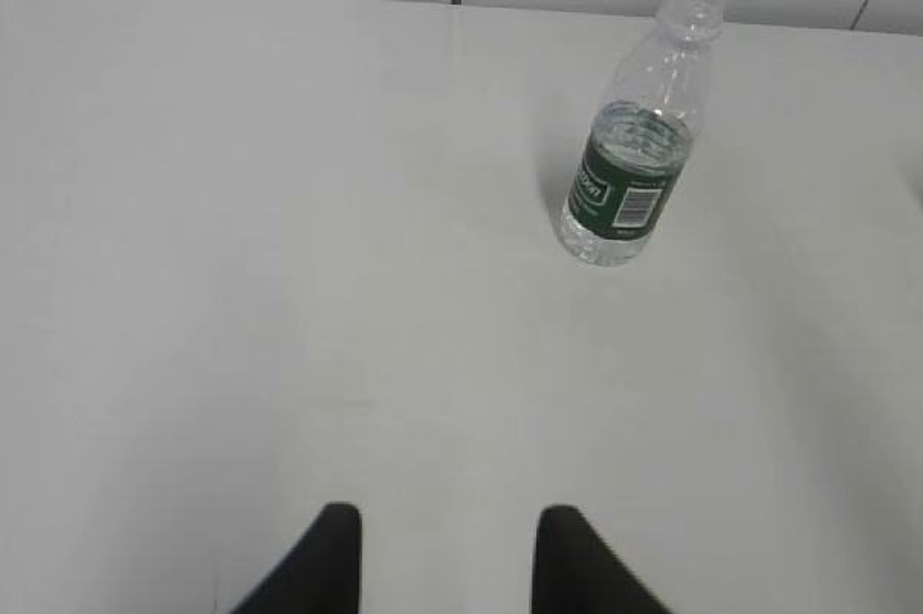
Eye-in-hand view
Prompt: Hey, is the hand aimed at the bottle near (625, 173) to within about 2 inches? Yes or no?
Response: no

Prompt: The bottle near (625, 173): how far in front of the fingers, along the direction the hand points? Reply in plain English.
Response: Along the tool axis, the bottle near (625, 173) sits beyond the tool tip by 327 millimeters.

